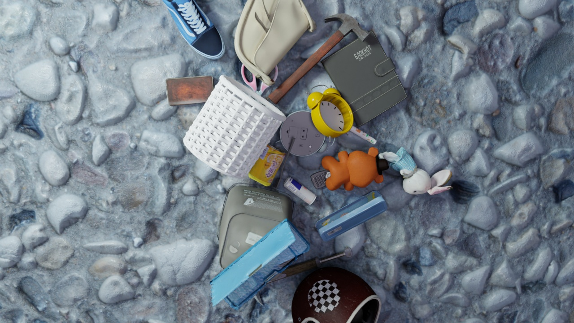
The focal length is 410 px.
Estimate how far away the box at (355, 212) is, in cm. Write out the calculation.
Edge pixels: (319, 234), (383, 198)
Physical size ≈ 21.0 cm
Size in pixels = √((383 − 319)² + (234 − 198)²) = 73 px
Depth = focal length × physical size ÷ size in pixels = 410 × 21.0 ÷ 73 = 117.9 cm
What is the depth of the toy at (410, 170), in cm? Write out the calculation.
Edge pixels: (378, 154), (450, 189)
Physical size ≈ 22.0 cm
Size in pixels = √((450 − 378)² + (189 − 154)²) = 80 px
Depth = focal length × physical size ÷ size in pixels = 410 × 22.0 ÷ 80 = 112.8 cm
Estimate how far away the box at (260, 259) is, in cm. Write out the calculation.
Edge pixels: (212, 305), (299, 231)
Physical size ≈ 24.9 cm
Size in pixels = √((299 − 212)² + (305 − 231)²) = 114 px
Depth = focal length × physical size ÷ size in pixels = 410 × 24.9 ÷ 114 = 89.6 cm
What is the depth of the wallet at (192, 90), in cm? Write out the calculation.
Edge pixels: (166, 91), (213, 88)
Physical size ≈ 12.4 cm
Size in pixels = √((213 − 166)² + (91 − 88)²) = 47 px
Depth = focal length × physical size ÷ size in pixels = 410 × 12.4 ÷ 47 = 108.2 cm
